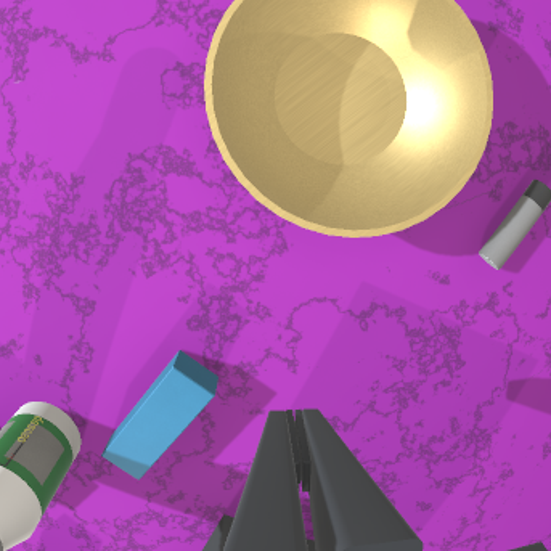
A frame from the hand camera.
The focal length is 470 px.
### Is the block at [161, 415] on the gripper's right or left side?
Left.

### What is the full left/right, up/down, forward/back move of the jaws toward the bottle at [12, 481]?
12.8 centimeters left / 5.5 centimeters down / 2.3 centimeters forward.

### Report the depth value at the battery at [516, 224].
20.9 centimeters.

